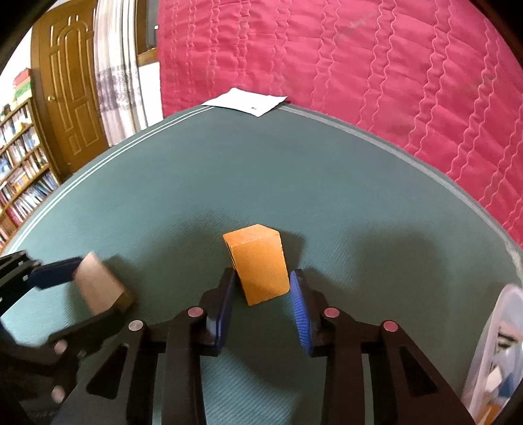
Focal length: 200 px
the orange wooden block at <255, 247> measured width: 1 in
direct distance the brown block at <102, 291>–the orange wooden block at <255, 247>: 4 in
